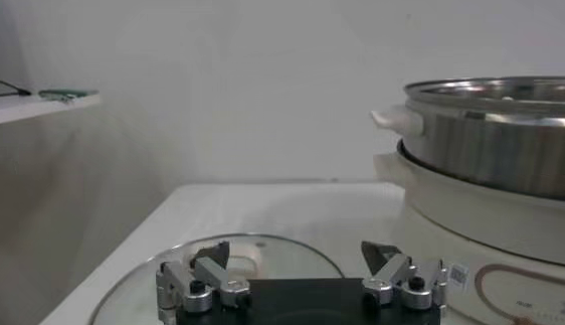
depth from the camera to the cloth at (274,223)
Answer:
Cloth not visible.
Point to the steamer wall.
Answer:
(518,133)
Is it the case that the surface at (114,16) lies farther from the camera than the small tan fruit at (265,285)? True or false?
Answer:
Not found.
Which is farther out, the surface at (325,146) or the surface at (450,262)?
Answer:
The surface at (325,146).
